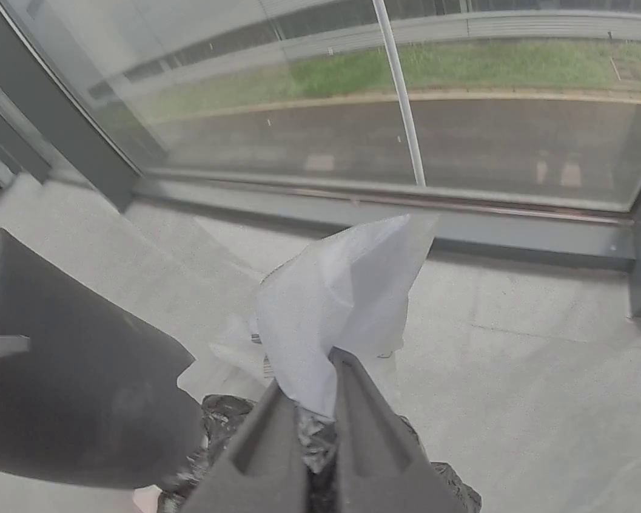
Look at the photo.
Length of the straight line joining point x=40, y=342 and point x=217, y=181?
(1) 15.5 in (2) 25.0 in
2
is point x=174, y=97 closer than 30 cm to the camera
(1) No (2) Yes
1
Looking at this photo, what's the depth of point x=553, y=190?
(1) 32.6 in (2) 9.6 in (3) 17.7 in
3
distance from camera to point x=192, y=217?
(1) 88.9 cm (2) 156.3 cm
1
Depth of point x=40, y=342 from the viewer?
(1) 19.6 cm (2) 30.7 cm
2
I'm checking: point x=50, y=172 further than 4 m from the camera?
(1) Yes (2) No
2
